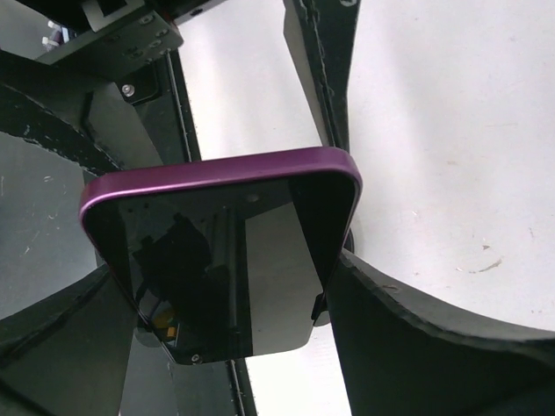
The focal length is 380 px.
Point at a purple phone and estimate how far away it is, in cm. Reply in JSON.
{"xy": [215, 232], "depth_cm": 10.3}
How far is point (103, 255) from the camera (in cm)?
10.6
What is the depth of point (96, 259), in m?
0.42
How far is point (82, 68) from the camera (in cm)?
14.6
